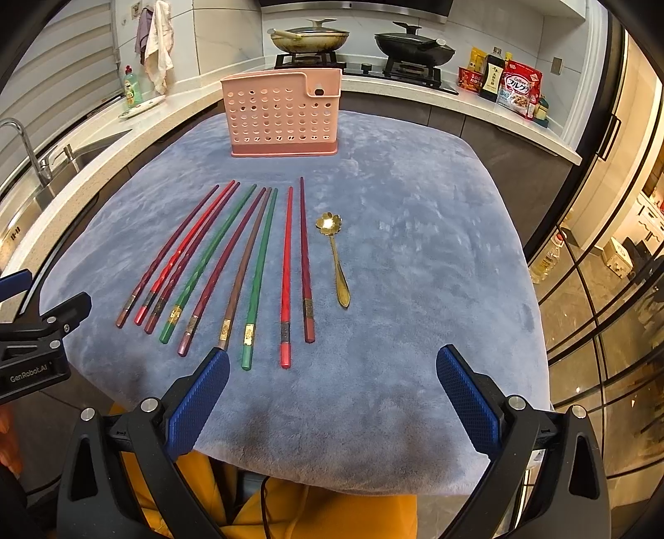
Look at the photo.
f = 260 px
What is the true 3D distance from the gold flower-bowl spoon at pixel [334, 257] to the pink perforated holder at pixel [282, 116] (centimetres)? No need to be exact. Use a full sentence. A straight line from the gold flower-bowl spoon at pixel [334, 257] to the pink perforated holder at pixel [282, 116] would be 25 cm long.
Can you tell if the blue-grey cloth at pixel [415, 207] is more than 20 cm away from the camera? yes
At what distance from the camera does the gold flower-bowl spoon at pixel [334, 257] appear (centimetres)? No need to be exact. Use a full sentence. The camera sees the gold flower-bowl spoon at pixel [334, 257] at a depth of 26 cm.
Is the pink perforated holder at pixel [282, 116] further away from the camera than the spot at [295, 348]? yes
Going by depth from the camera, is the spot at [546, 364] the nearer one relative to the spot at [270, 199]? yes
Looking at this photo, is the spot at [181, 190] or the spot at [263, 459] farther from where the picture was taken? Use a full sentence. When the spot at [181, 190] and the spot at [263, 459] are compared by camera distance, the farther is the spot at [181, 190].
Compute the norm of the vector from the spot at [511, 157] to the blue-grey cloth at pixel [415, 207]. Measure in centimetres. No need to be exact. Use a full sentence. Between the spot at [511, 157] and the blue-grey cloth at pixel [415, 207], the distance is 73 cm.
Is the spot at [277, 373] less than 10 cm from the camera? no
